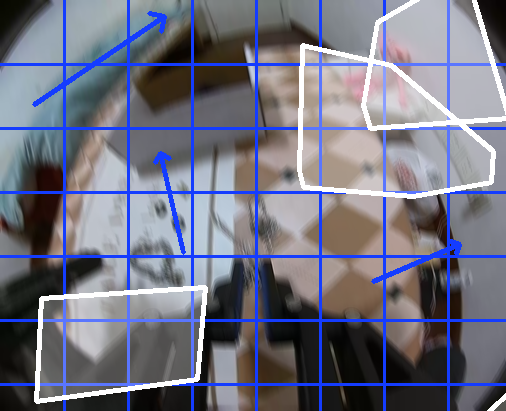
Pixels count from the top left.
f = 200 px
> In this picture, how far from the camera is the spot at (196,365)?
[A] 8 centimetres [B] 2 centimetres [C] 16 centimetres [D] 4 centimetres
[D] 4 centimetres
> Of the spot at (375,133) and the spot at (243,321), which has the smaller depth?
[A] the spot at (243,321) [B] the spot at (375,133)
[A] the spot at (243,321)
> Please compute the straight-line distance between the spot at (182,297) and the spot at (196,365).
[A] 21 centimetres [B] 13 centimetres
[B] 13 centimetres
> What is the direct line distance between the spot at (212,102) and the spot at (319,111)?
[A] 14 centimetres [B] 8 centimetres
[A] 14 centimetres
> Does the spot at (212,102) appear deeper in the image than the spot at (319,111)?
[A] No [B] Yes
[A] No
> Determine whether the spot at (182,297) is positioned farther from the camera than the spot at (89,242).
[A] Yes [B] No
[B] No
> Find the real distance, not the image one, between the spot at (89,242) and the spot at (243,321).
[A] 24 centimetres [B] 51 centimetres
[A] 24 centimetres
